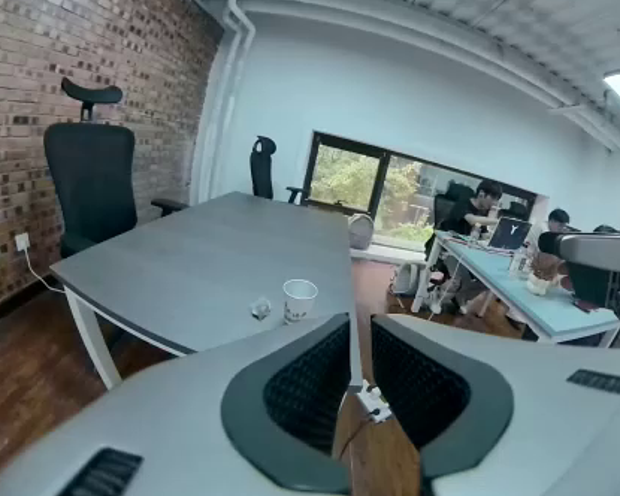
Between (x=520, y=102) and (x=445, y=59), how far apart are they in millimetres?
1171

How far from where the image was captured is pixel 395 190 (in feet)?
7.795

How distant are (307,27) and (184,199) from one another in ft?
7.322

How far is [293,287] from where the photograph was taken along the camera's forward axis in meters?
0.515

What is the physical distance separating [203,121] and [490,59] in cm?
282.4

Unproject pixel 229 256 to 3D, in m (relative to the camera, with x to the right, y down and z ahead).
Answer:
(-0.252, 0.029, 0.719)

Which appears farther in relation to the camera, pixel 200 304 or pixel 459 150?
pixel 459 150

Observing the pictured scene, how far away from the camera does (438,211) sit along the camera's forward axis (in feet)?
5.958

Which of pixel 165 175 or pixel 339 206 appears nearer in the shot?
pixel 165 175

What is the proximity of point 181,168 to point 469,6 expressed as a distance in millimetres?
3253

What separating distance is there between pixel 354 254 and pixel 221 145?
1.749 meters

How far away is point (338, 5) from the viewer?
1090 mm

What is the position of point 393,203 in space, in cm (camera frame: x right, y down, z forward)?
(96.1, -49.8, 244.4)

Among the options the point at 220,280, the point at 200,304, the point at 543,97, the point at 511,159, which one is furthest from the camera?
the point at 511,159

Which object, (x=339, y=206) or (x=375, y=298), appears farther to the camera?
(x=339, y=206)

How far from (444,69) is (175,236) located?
2.761 metres

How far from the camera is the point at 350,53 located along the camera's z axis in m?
1.716

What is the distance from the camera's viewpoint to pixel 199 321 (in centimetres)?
46.3

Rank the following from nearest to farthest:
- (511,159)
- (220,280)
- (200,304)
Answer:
(200,304), (220,280), (511,159)

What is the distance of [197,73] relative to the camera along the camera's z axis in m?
1.761

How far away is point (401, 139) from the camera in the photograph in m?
2.026

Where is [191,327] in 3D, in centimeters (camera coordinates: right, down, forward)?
(-23.6, 16.2, 44.5)

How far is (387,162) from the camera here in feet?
7.361
